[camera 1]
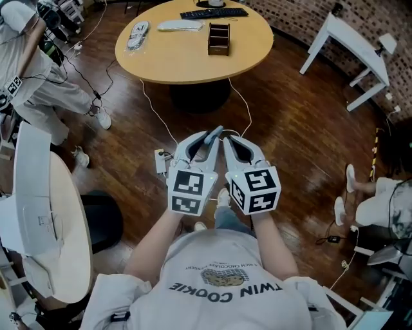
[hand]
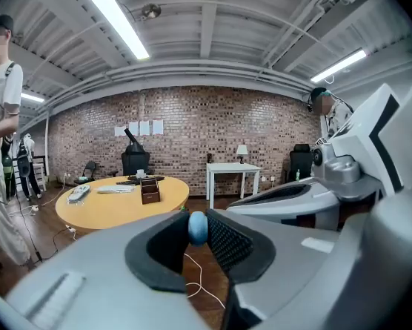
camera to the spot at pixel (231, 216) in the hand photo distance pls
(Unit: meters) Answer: Around 0.09 m
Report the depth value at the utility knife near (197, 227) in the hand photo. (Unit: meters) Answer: Around 0.10 m
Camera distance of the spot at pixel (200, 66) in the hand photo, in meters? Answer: Around 1.67 m
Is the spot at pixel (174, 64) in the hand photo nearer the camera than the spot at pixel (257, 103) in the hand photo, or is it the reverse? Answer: The spot at pixel (174, 64) in the hand photo
